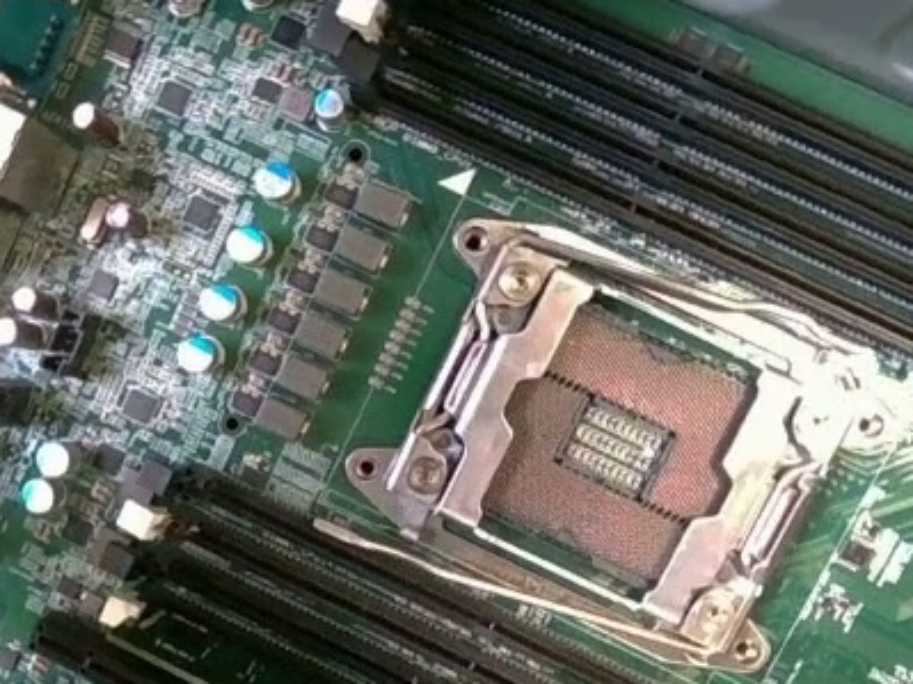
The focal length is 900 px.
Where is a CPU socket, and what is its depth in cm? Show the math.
Pixel: (625, 438)
Endpoints: (447, 359), (798, 521)
Size in pixels = √((798 − 447)² + (521 − 359)²) = 387 px
Real size ≈ 8.2 cm
Depth = focal length × real size ÷ size in pixels = 900 × 8.2 ÷ 387 = 19.1 cm
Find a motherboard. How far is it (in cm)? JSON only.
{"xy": [483, 330], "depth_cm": 19.5}
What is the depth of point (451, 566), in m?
0.202
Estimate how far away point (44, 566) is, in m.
0.215
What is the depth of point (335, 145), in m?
0.200
